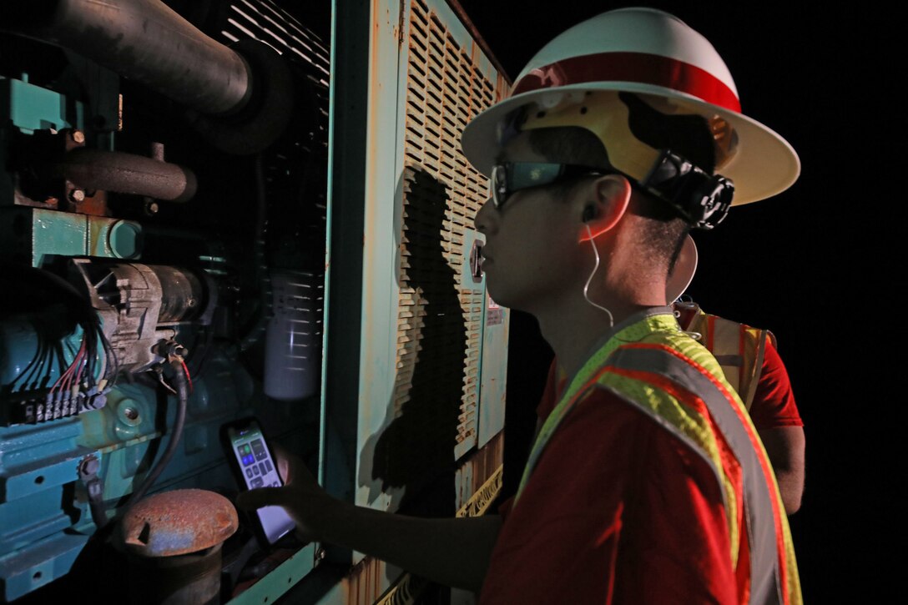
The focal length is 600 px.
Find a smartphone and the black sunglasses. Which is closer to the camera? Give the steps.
Smartphone: pixel (256, 475), depth ≈ 69.7 cm
Black sunglasses: pixel (532, 177), depth ≈ 57.3 cm
Comparison: 57.3 < 69.7
Closer: black sunglasses
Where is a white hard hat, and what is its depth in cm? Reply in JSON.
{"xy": [649, 76], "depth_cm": 54.0}
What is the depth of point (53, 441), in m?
0.711
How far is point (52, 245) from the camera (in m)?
0.730
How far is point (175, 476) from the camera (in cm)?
89.2
